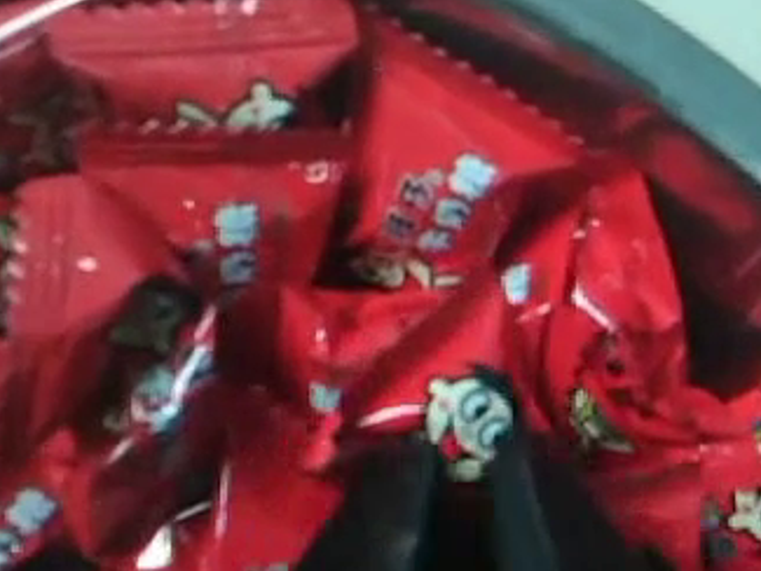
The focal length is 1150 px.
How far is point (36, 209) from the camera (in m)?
0.12
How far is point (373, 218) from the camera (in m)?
0.13
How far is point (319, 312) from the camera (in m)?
0.13
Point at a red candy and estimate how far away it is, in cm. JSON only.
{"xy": [232, 64], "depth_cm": 12.0}
